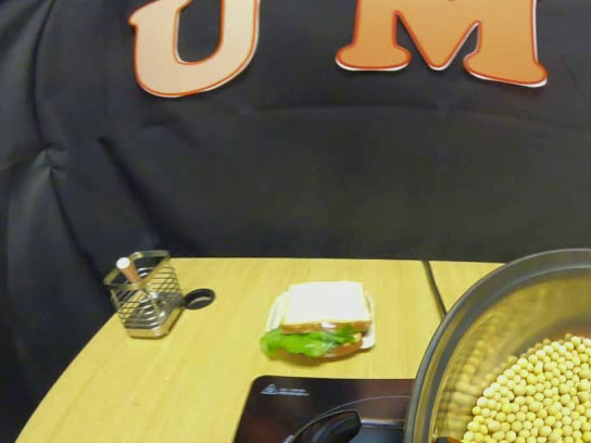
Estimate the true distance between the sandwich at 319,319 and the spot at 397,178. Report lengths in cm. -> 34.6 cm
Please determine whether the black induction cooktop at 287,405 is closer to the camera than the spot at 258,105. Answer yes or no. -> yes
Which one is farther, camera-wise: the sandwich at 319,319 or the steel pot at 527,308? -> the sandwich
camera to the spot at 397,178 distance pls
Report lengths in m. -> 0.597 m
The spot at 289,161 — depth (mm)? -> 627 mm
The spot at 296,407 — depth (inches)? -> 9.7 in
